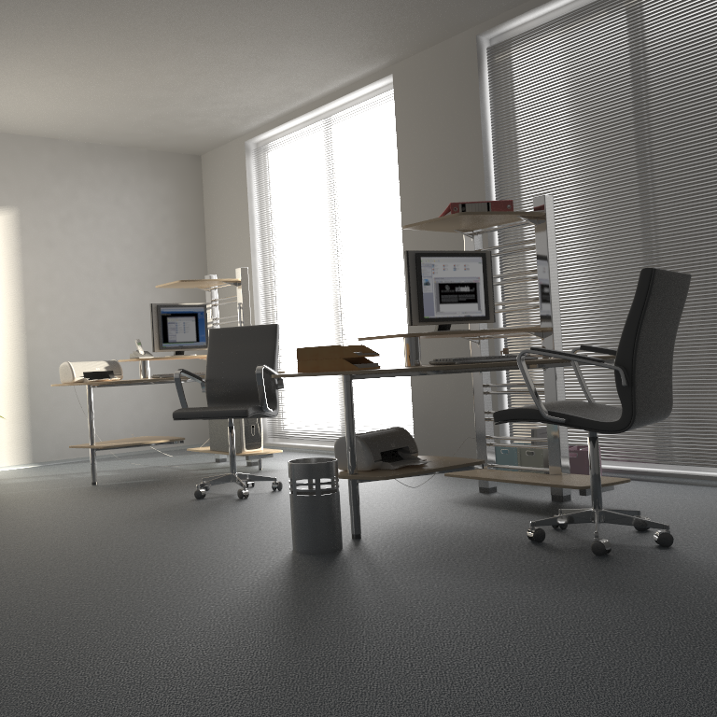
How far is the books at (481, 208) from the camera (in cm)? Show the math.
Endpoints: (444, 210), (513, 205)
True size ≈ 36.2 cm
Size in pixels = √((513 − 444)² + (210 − 205)²) = 69 px
Focal length ≈ 830 px
Distance = focal length × true size ÷ size in pixels = 830 × 36.2 ÷ 69 = 435.4 cm
